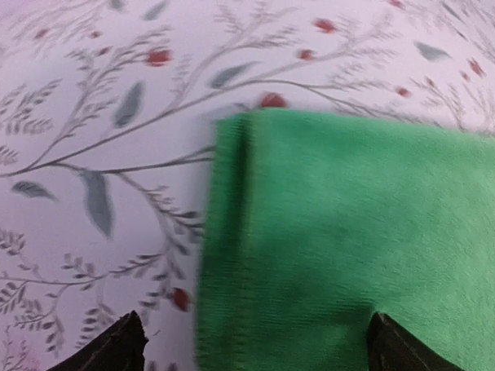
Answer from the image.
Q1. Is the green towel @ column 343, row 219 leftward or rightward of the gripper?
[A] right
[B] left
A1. [A] right

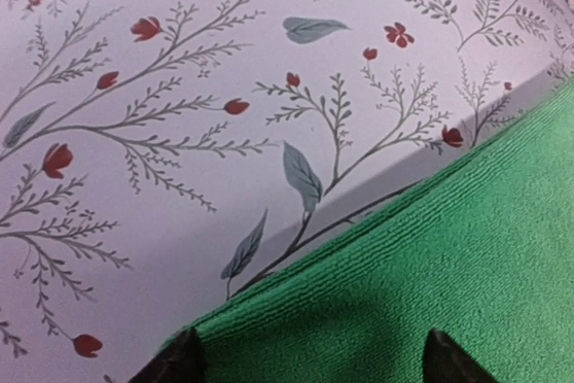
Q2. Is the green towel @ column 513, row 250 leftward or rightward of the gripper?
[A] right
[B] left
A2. [A] right

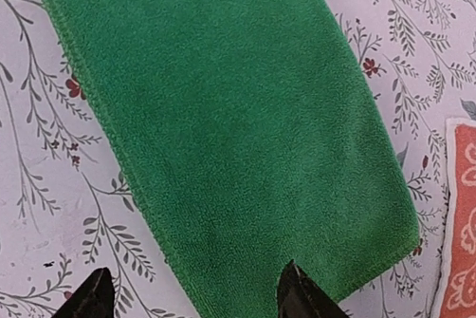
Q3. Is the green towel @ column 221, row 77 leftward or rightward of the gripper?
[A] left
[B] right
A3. [B] right

